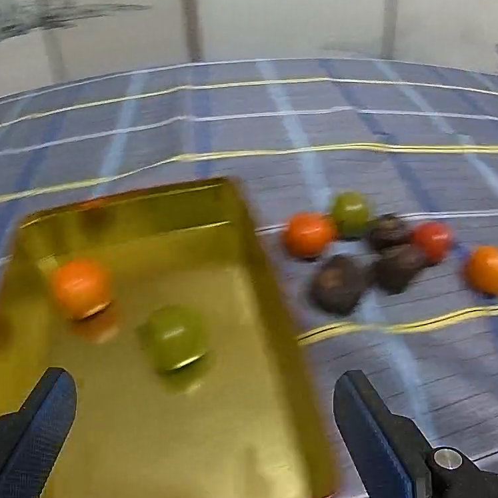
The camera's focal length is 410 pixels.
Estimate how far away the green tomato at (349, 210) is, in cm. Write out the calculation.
True span: about 3.6 cm
Edges: (341, 193), (361, 235)
Span in pixels = sqrt((361 - 341)^2 + (235 - 193)^2) = 47 px
Distance from the camera = focal length * true span / span in pixels = 410 * 3.6 / 47 = 31.4 cm
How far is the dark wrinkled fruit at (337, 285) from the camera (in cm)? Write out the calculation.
True span: about 3.9 cm
Edges: (322, 309), (354, 261)
Span in pixels = sqrt((354 - 322)^2 + (309 - 261)^2) = 58 px
Distance from the camera = focal length * true span / span in pixels = 410 * 3.9 / 58 = 27.6 cm
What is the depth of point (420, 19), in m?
0.79
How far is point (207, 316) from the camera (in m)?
0.28
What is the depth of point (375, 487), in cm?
7.7
